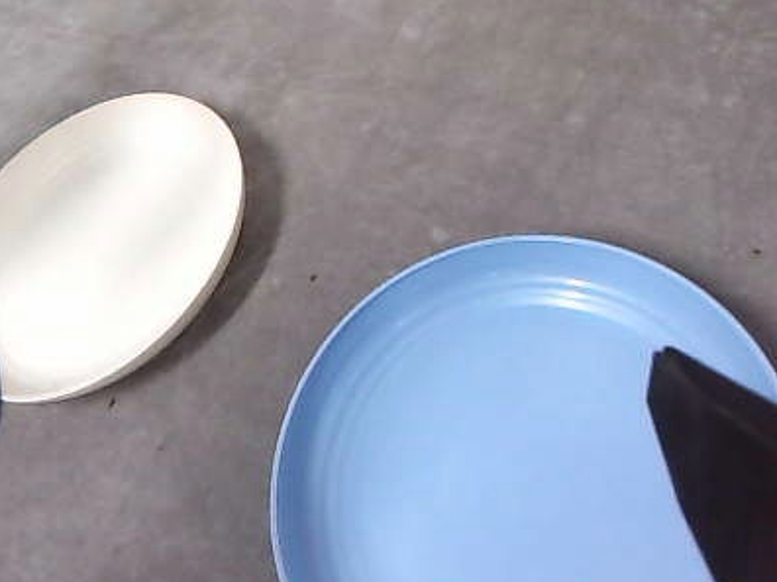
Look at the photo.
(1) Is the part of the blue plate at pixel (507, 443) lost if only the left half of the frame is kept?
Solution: Yes
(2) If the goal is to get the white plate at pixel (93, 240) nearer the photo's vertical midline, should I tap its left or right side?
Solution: Left
